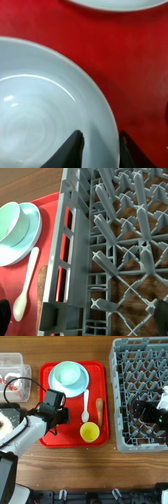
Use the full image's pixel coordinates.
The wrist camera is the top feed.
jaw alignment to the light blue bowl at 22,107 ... Left by 5.8cm; up by 0.7cm.
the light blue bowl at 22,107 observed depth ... 11.2cm.
